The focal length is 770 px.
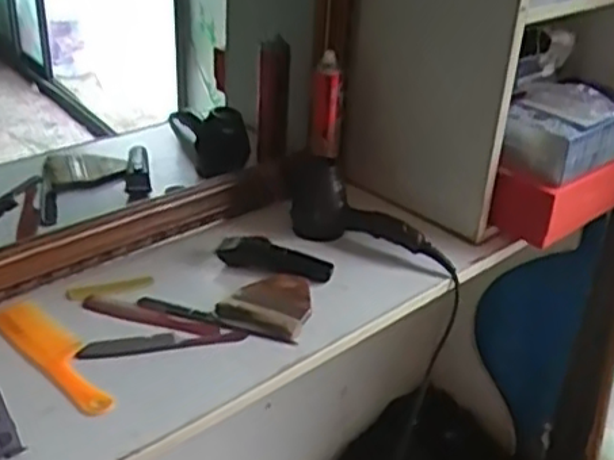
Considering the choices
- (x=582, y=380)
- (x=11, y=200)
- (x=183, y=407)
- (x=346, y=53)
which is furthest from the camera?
(x=582, y=380)

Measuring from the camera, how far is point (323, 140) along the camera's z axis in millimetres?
1232

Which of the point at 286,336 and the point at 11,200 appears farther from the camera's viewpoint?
the point at 11,200

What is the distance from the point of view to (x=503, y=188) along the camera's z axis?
119.4 centimetres

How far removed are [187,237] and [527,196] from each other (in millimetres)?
531

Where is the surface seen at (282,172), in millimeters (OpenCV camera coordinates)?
(-37, -89, 1200)

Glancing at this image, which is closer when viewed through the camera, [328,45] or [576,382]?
[328,45]

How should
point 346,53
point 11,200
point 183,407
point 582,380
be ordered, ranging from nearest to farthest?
1. point 183,407
2. point 11,200
3. point 346,53
4. point 582,380

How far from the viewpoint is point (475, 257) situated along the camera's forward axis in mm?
1179

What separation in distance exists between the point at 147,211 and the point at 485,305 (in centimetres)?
91.9

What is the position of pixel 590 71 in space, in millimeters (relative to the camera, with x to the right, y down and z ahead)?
(497, -280, 1336)

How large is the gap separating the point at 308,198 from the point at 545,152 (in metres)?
0.373

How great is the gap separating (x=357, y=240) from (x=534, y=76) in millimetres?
425

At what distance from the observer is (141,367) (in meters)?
0.939

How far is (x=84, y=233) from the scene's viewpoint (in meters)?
1.014

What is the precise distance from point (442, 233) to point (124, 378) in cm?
54.0

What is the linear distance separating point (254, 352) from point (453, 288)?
0.309 m

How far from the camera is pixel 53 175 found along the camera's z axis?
4.148 feet

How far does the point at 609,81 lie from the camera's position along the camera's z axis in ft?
4.391

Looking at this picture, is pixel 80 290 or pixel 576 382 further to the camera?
pixel 576 382

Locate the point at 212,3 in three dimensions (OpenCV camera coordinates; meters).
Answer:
(-0.301, -0.722, 2.480)

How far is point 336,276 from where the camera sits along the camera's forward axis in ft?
3.608

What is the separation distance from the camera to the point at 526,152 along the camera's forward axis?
1175 millimetres
